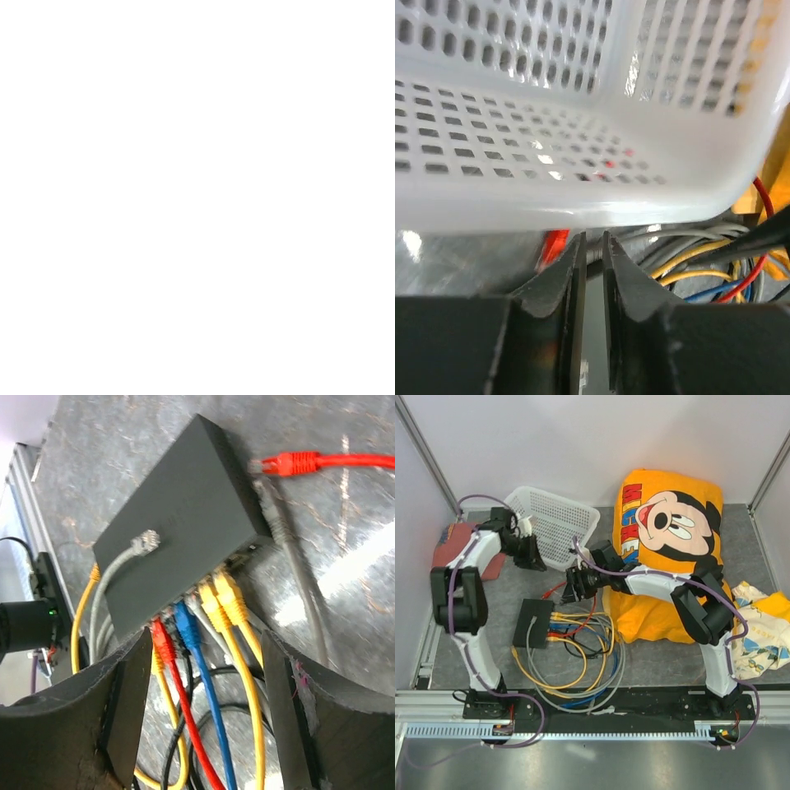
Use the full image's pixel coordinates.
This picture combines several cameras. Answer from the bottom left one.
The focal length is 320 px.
The camera is separated from the switch at [179, 518] by 22 cm.
The distance from the camera to pixel [52, 552] is 46 cm.
The table at [377, 559] sits 16 cm from the camera.
Relative to the camera, pixel [113, 432] sits at a depth of 33 cm.
